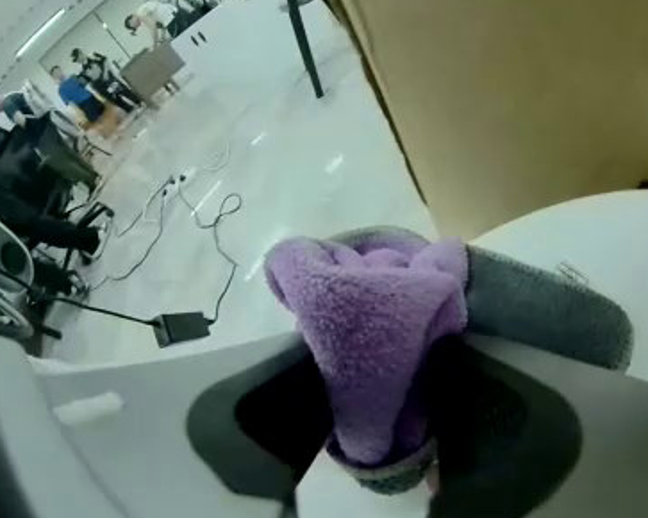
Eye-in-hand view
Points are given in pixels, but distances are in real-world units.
The distance of pixel column 281, row 16 from pixel column 231, row 231 is about 131.4 cm.
Of the purple cloth near column 363, row 324 and pixel column 579, row 177, nearest the camera position is the purple cloth near column 363, row 324.
Pixel column 531, row 75 is at a depth of 9.6 cm.
